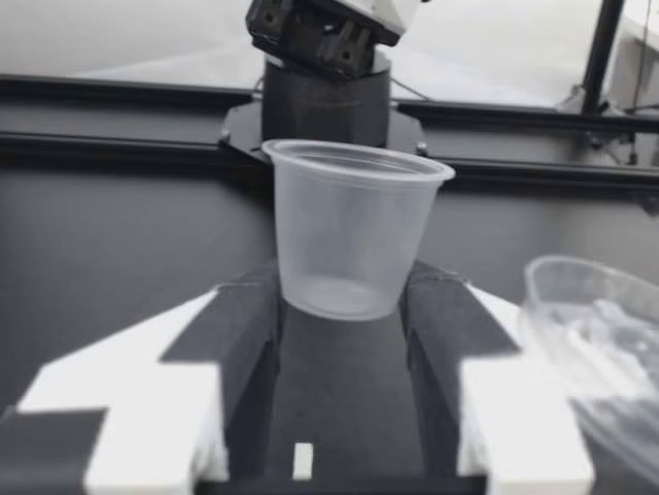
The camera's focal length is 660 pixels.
Q: Pixel (590, 137) and pixel (132, 50): which of them is farther from the lens?
A: Comparing pixel (590, 137) with pixel (132, 50), the object at greater depth is pixel (132, 50).
Q: pixel (15, 394) further than 80 cm from cam
A: No.
Q: Compute the depth of pixel (91, 240) in camera coordinates. No need to be exact.
A: Pixel (91, 240) sits 51 cm from the camera.
Q: does pixel (236, 58) exceed 50 cm in distance from the camera
A: Yes.
Q: What's the depth to pixel (93, 317)? No need to be exact.
A: From the viewpoint of this photo, pixel (93, 317) is 43 cm away.
Q: Please compute the straight-line distance between pixel (93, 317) and pixel (15, 394). No need to be exact.
A: Pixel (93, 317) and pixel (15, 394) are 8 cm apart.
Q: Find the depth of pixel (8, 127). No need to be exact.
A: The depth of pixel (8, 127) is 69 cm.
